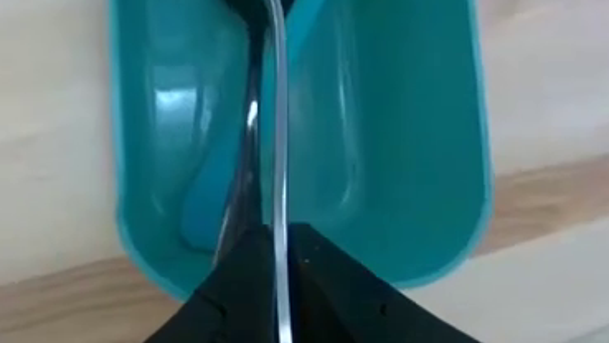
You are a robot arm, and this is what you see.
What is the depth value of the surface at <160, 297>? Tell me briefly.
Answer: Approximately 181 mm.
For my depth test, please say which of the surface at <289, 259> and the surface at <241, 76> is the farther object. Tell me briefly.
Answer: The surface at <241, 76> is farther.
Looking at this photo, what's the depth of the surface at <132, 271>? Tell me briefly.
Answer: It's roughly 179 mm from the lens.
